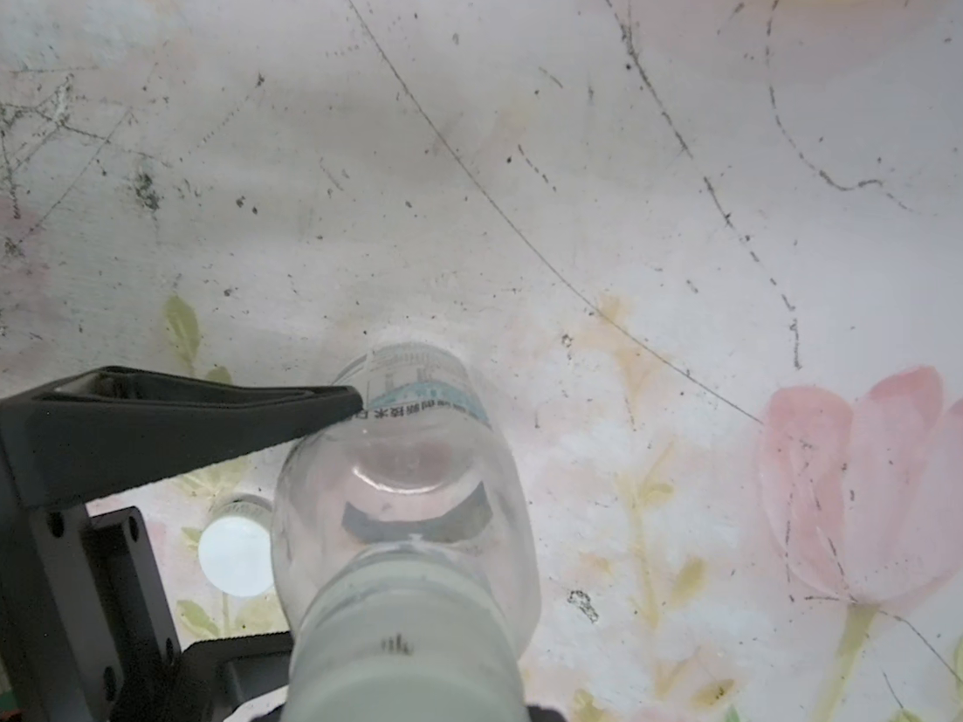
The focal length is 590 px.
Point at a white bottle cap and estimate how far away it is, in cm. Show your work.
Location: (235, 546)
Endpoints: (233, 499), (236, 597)
Apparent size = sqrt((236 - 233)^2 + (597 - 499)^2) = 98 px
Actual size ≈ 4.3 cm
Distance from the camera = focal length * actual size / apparent size = 590 * 4.3 / 98 = 25.9 cm
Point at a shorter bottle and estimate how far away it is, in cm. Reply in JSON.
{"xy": [416, 658], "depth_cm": 8.3}
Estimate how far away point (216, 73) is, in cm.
22.7
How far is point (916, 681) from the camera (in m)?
0.266
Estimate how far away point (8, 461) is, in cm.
12.1
